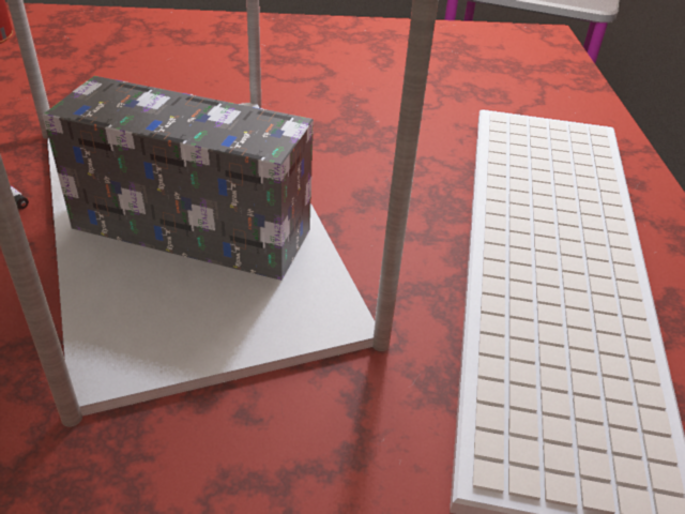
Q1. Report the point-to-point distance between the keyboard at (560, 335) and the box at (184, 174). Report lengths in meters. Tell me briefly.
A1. I get 0.267 m.

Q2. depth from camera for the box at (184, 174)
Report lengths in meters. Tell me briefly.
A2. Approximately 0.451 m.

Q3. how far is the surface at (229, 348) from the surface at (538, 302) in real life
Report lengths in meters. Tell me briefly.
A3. 0.212 m

